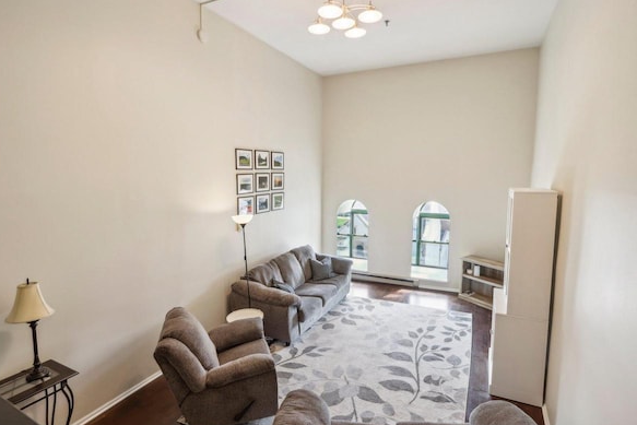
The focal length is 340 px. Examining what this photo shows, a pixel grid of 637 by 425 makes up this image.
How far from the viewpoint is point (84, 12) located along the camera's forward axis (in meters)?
2.86

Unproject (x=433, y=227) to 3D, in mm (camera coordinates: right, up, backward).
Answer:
(2246, -300, -6547)

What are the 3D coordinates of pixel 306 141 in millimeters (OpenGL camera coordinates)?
(-228, 1376, -6527)

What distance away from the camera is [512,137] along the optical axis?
18.5ft

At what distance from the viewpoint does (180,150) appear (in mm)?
3812

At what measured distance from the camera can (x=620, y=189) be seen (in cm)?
172

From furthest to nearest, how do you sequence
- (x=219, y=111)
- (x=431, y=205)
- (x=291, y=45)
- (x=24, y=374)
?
1. (x=431, y=205)
2. (x=291, y=45)
3. (x=219, y=111)
4. (x=24, y=374)

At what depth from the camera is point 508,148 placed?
18.6 ft

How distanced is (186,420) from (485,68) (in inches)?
253

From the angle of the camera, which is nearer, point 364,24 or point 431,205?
point 364,24

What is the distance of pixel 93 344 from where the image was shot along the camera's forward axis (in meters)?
3.02

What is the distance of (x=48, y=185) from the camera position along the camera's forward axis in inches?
105

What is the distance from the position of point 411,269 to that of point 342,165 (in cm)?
253

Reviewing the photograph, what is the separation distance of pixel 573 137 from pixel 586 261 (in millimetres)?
1164

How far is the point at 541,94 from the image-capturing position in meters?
4.88

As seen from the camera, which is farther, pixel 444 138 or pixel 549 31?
pixel 444 138

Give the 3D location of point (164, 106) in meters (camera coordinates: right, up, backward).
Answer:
(-1.63, 1.13, -3.60)

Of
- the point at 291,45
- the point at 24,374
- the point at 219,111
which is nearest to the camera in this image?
the point at 24,374

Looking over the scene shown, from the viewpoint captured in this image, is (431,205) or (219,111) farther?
(431,205)

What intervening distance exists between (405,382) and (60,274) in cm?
340

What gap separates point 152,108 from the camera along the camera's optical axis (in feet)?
11.4

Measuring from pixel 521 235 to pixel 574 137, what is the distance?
37.6 inches

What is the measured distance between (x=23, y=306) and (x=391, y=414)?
3044mm
